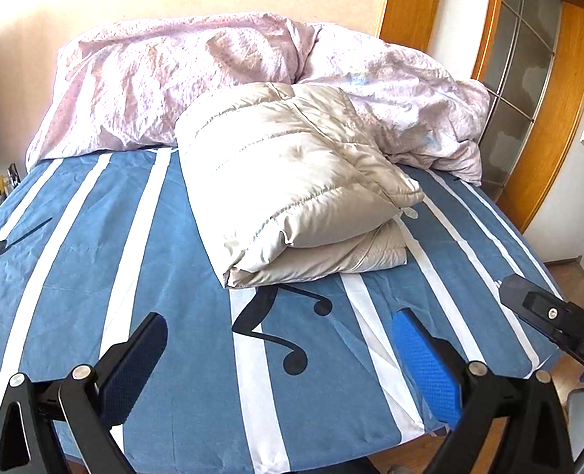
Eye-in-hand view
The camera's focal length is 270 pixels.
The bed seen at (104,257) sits 27.5 cm from the camera.
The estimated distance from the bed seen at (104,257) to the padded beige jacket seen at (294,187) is 24.2 cm.
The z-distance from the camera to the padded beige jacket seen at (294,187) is 25.2 cm.
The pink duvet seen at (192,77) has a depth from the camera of 42.6 cm.
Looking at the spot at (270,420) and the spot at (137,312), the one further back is the spot at (137,312).
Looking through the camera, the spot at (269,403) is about 20.0 cm away.
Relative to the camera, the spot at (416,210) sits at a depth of 48.2 cm.
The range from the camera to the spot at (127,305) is 23.8 cm.
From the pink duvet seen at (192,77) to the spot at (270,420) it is 54.1 cm.
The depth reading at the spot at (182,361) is 21.3 cm.
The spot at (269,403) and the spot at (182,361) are 8.6 cm apart.
